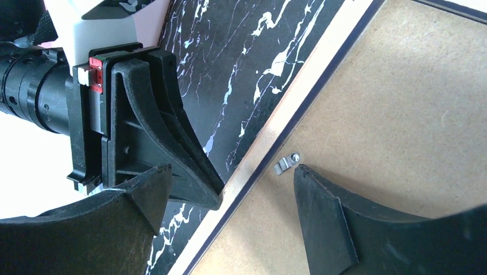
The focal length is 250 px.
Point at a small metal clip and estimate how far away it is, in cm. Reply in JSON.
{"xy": [286, 162], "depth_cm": 16.3}
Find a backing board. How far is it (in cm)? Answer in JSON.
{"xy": [402, 125], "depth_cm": 11.6}
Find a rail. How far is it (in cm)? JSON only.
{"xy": [298, 97], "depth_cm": 16.1}
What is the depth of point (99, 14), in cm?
13.5
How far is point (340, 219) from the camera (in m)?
0.080
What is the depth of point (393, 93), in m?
0.120
